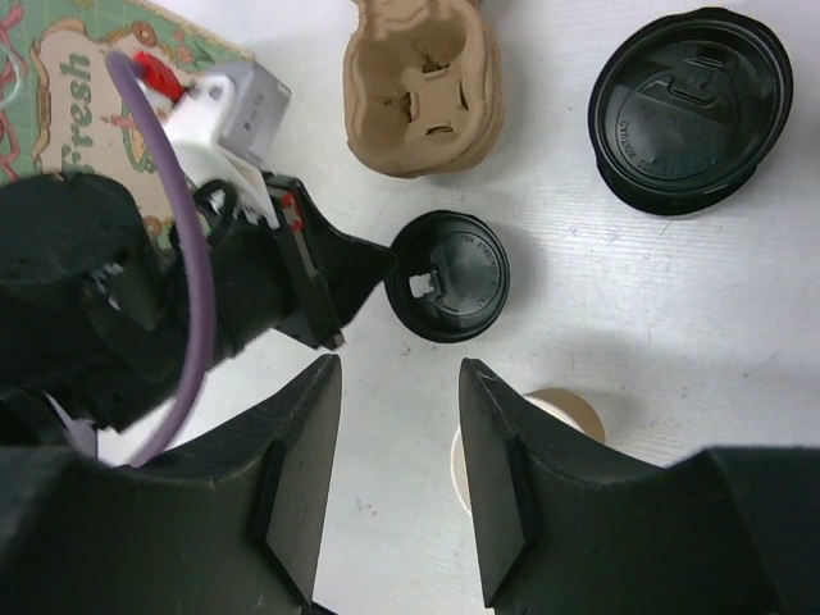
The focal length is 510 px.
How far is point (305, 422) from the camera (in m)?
0.10
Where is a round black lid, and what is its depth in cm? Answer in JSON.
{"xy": [689, 103], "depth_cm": 25.9}
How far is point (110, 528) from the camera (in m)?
0.04
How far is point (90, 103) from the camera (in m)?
0.35
